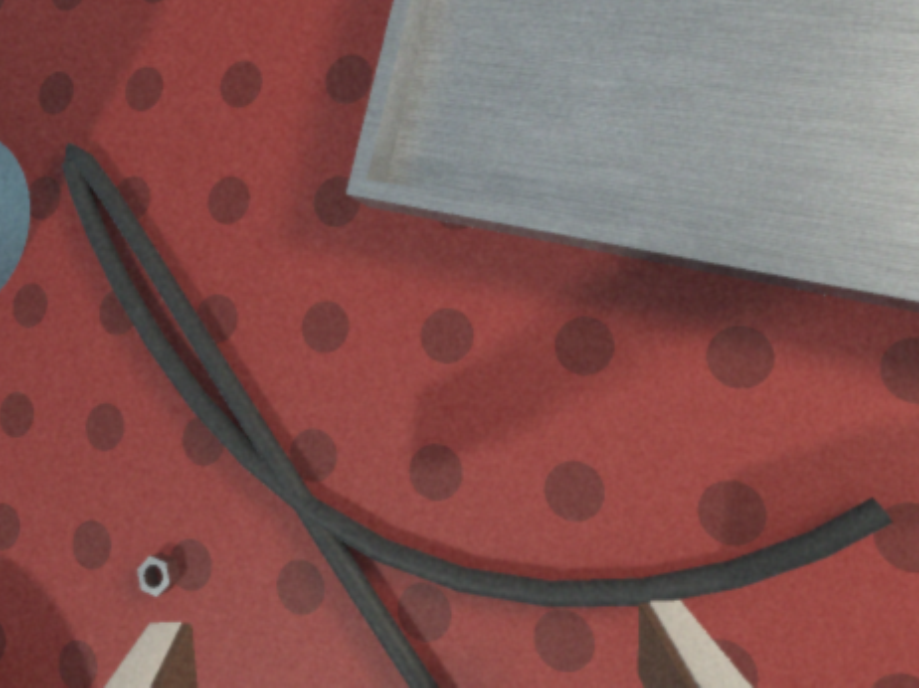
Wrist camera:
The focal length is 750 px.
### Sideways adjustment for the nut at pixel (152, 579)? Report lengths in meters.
Left: 0.074 m

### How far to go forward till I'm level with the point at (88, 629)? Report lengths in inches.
About 2.9 in

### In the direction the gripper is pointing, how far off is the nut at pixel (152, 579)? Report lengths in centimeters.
About 6.8 cm

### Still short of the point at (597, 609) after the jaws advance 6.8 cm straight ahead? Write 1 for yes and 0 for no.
0

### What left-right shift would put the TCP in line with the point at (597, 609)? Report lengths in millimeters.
Right: 43 mm

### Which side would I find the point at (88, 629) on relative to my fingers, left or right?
Left

